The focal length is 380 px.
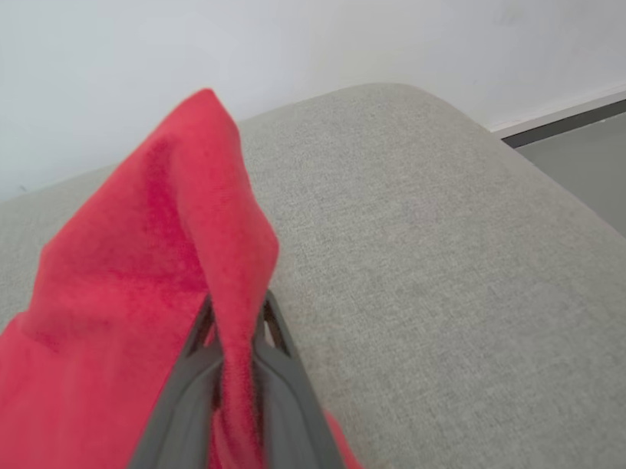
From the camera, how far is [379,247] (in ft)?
0.832

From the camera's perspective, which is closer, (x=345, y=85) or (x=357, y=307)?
(x=357, y=307)

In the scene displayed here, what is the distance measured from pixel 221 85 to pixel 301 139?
229mm

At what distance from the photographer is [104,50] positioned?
41.6 centimetres

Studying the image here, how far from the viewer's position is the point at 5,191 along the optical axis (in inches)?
18.77

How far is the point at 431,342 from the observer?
21.0 cm

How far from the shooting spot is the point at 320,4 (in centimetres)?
48.6

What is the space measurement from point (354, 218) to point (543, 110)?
70.8 centimetres

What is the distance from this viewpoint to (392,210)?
0.907 ft

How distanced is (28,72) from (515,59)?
0.726m

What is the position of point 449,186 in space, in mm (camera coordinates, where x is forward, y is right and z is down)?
(293, 96, -34)

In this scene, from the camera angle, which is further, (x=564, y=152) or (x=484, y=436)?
(x=564, y=152)

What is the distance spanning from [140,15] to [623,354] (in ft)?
1.663

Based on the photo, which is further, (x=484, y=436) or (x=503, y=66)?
(x=503, y=66)

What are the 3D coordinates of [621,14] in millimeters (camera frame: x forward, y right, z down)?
(687, 498, -358)

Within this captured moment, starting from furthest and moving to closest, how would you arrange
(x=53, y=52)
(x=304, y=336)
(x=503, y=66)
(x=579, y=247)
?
1. (x=503, y=66)
2. (x=53, y=52)
3. (x=579, y=247)
4. (x=304, y=336)

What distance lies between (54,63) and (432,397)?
0.505 meters

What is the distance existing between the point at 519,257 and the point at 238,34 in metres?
0.408

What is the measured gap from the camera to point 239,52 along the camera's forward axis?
0.486 m

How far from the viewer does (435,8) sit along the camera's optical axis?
21.77 inches

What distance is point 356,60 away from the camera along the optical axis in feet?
1.849

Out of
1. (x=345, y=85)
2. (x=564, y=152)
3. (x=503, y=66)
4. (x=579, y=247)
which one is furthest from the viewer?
(x=564, y=152)

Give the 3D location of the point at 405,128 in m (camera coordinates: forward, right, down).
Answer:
(0.352, 0.079, -0.093)
